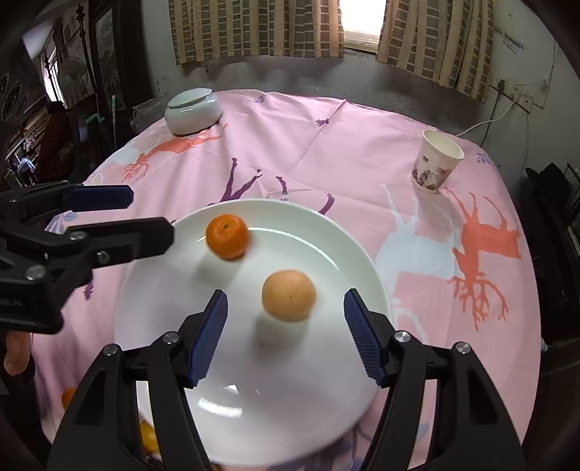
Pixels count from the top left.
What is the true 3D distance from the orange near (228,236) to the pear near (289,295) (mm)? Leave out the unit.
82
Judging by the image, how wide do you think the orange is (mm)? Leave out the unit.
47
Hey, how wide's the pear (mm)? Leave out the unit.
47
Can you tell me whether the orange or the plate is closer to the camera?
plate
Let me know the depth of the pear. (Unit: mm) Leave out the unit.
178
